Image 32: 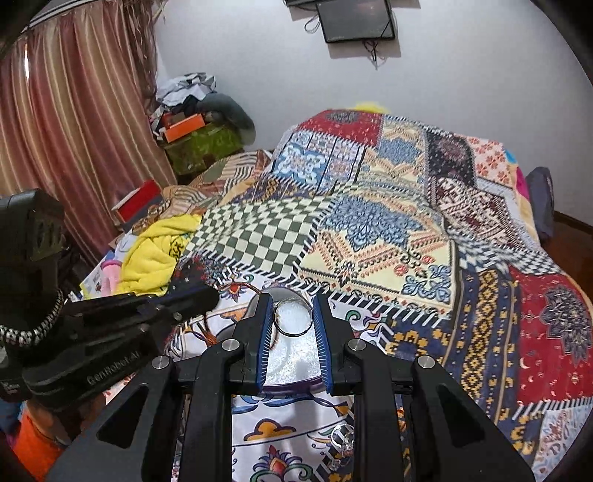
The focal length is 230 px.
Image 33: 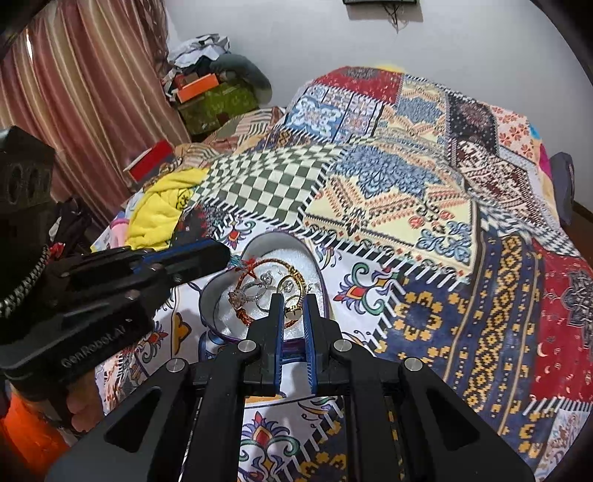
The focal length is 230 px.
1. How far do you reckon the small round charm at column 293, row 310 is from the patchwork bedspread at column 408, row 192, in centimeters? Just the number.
15.4
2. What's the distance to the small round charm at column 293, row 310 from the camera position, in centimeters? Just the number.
15.9
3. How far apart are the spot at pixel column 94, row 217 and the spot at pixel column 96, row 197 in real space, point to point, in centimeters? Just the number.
20.0
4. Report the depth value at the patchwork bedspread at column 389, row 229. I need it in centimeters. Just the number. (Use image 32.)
24.9
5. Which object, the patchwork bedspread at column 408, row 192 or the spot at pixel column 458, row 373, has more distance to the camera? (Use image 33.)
patchwork bedspread at column 408, row 192
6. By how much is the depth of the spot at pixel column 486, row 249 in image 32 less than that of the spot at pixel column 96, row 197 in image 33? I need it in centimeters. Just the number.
92.1
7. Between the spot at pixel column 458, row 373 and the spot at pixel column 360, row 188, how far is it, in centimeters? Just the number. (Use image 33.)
19.2
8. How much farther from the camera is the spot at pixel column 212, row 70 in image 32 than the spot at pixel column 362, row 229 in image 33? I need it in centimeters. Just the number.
110.7
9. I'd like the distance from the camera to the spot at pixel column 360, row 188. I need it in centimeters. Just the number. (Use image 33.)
21.8
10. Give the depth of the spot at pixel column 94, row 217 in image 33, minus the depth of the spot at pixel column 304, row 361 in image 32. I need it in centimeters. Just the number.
108.7
